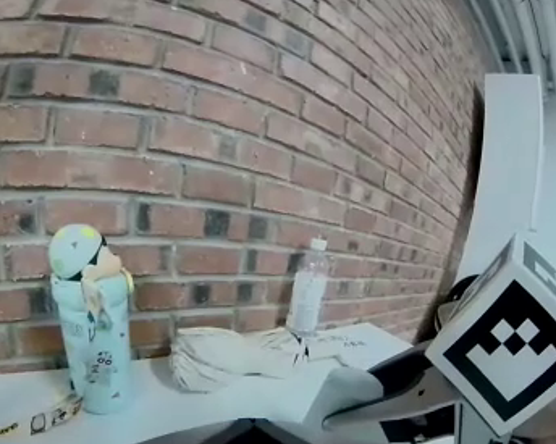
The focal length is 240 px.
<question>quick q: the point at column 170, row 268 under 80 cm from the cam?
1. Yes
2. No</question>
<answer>1.</answer>
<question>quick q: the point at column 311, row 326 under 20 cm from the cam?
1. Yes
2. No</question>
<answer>2.</answer>
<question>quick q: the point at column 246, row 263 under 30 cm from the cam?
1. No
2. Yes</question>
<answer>1.</answer>
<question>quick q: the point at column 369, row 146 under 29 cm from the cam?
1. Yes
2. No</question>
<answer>2.</answer>
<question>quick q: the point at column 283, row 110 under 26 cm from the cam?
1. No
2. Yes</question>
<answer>1.</answer>
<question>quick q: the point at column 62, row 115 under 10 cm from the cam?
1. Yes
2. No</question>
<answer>2.</answer>
